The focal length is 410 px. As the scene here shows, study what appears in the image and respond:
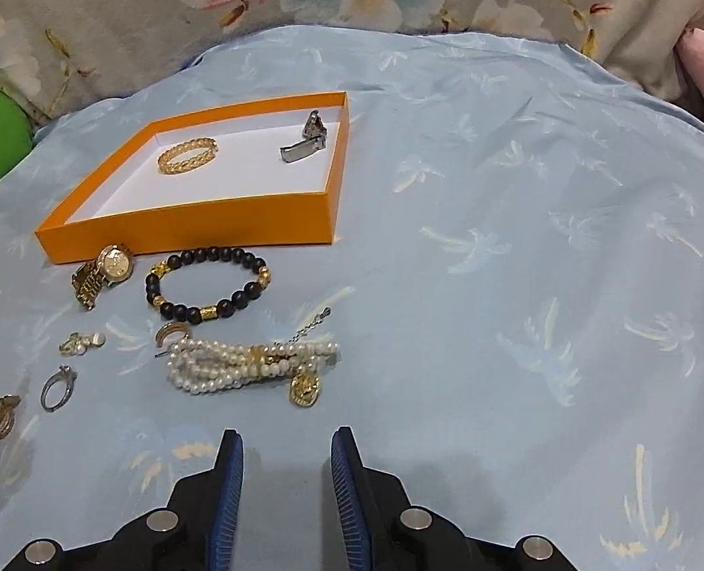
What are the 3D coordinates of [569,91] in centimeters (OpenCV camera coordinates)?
(28.6, -25.4, 42.7)

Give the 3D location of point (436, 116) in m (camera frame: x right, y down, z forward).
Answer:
(0.086, -0.164, 0.366)

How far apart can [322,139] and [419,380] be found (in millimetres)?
236

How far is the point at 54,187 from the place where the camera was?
363 mm

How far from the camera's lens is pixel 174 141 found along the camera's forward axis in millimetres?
381

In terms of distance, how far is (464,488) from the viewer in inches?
4.69

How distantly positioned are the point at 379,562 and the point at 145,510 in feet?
0.319

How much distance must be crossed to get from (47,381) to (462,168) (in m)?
0.297

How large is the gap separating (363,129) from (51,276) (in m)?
0.284

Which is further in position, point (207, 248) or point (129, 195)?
point (129, 195)

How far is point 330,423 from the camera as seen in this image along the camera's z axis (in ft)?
0.462

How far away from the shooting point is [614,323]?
168 millimetres

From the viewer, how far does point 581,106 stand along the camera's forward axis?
0.404 metres

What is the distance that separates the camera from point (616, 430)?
0.419 feet

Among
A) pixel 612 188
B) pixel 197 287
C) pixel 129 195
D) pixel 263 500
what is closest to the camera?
pixel 263 500

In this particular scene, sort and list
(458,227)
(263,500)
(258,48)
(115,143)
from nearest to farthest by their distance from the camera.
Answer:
(263,500) → (458,227) → (115,143) → (258,48)

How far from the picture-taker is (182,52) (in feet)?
1.705

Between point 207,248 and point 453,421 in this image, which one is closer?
point 453,421

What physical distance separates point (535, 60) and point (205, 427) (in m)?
0.560

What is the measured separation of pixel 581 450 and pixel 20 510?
0.226 m

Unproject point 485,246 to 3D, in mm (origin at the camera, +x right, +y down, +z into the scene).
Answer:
(73, -22, 213)

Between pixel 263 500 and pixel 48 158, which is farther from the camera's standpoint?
pixel 48 158

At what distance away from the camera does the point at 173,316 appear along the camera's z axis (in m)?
0.185
